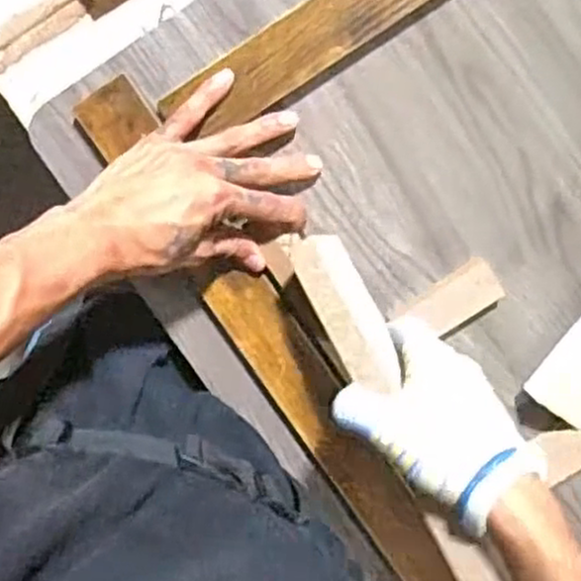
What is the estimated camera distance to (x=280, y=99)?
0.494 meters

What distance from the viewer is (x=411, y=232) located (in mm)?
537

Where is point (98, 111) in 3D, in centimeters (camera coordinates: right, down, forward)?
(-13.2, -12.3, 49.1)

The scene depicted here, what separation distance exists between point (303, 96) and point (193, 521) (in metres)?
0.286

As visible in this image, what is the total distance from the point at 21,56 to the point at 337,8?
0.748 ft

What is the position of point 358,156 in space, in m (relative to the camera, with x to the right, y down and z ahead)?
(0.049, -0.096, 0.517)

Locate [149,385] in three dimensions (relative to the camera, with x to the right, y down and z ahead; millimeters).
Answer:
(-104, 69, 550)

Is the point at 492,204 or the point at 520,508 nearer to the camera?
the point at 520,508

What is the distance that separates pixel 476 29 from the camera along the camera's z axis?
19.56 inches

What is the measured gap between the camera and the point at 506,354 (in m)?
0.568

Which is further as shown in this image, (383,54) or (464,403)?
(383,54)

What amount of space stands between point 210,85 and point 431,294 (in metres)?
0.220

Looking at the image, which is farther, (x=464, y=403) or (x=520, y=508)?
(x=464, y=403)

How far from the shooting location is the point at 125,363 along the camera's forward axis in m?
0.530

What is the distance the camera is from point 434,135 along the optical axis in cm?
51.7

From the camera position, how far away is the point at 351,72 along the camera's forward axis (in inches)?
20.06

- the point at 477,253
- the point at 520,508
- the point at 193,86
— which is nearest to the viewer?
the point at 520,508

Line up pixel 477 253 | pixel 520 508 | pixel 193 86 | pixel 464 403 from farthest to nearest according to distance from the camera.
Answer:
pixel 477 253, pixel 193 86, pixel 464 403, pixel 520 508

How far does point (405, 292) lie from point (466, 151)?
112 millimetres

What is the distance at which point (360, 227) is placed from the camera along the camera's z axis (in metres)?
0.535

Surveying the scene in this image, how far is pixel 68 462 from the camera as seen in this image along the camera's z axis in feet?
1.265

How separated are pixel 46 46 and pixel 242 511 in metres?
0.342

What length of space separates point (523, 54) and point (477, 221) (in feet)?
0.399
